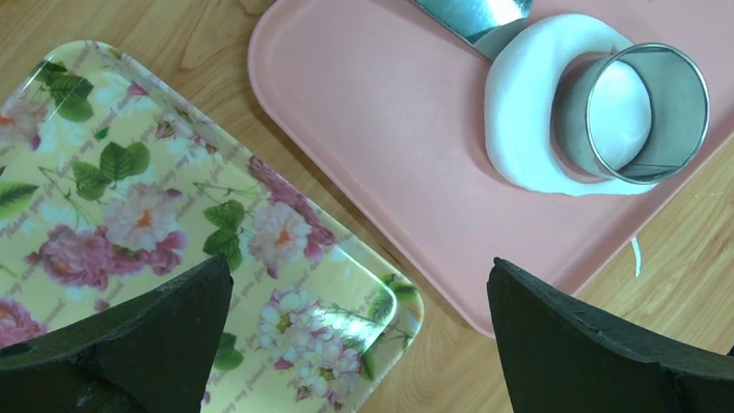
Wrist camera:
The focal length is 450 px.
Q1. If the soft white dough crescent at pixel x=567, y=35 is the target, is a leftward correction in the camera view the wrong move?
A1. yes

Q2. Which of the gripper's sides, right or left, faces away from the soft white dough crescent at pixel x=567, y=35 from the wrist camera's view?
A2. left

